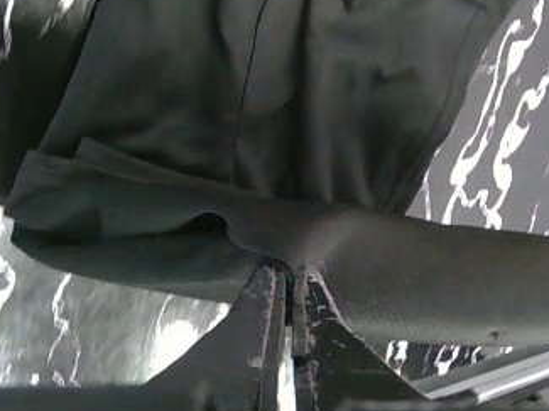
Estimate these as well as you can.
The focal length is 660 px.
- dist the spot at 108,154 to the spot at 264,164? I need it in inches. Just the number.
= 3.1
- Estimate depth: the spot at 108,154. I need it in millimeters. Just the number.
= 266
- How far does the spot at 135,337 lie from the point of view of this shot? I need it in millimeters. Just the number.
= 333
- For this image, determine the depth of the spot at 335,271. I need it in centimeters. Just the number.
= 20.1
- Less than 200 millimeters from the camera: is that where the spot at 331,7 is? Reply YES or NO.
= NO.
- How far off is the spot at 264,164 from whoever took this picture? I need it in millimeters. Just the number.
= 317
